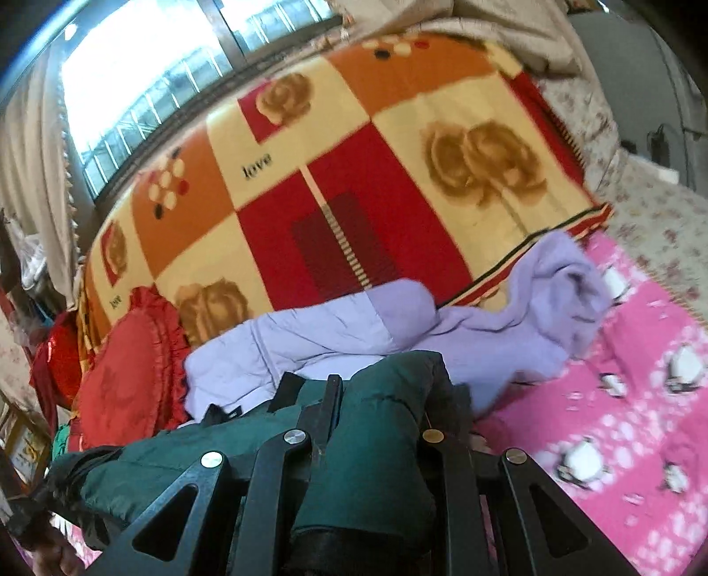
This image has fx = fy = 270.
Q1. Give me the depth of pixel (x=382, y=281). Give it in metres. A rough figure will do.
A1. 0.37 metres

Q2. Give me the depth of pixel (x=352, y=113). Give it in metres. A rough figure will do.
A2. 0.34 metres

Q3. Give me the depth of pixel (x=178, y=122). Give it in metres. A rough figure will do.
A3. 0.57 metres

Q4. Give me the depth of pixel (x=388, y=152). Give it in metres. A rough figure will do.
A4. 0.35 metres

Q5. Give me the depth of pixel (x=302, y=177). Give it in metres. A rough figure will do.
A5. 0.38 metres

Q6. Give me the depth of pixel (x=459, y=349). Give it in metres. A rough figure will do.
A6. 0.34 metres

